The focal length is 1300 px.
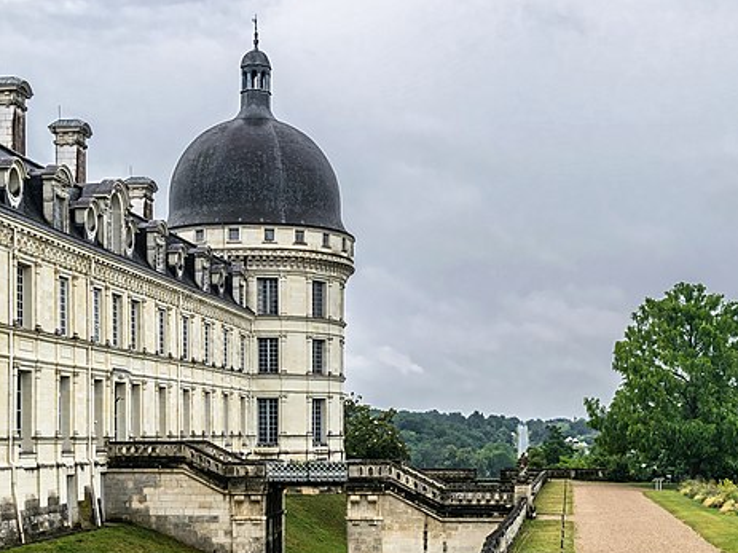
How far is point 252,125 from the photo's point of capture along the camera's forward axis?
2597 inches

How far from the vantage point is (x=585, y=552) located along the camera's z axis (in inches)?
1250

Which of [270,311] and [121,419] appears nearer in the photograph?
[121,419]

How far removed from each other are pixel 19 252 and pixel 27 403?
13.5 feet

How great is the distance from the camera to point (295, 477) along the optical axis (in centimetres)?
4194

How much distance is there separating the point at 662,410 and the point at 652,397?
873 millimetres

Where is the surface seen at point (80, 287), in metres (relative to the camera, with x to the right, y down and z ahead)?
(-8.67, 0.34, 39.35)

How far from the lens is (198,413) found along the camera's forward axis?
174 feet

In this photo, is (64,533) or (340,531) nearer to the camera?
(64,533)

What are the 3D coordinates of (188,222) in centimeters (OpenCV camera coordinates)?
(-891, -268, 6470)

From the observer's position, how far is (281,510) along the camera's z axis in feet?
145

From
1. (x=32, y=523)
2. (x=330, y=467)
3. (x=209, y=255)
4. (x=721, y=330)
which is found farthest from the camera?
(x=721, y=330)

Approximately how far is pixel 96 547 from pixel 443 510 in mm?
12213

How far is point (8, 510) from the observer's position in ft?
110

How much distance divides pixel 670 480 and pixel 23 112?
1644 inches

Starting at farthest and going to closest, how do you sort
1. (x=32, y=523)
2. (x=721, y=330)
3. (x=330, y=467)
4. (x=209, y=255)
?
1. (x=721, y=330)
2. (x=209, y=255)
3. (x=330, y=467)
4. (x=32, y=523)

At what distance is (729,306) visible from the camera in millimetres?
69412

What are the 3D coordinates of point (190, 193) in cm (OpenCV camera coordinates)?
(-893, -415, 6548)

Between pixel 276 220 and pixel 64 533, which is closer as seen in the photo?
pixel 64 533

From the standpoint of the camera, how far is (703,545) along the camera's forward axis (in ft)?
112

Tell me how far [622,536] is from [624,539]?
0.95 m

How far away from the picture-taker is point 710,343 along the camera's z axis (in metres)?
68.8

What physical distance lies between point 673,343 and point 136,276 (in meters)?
34.9
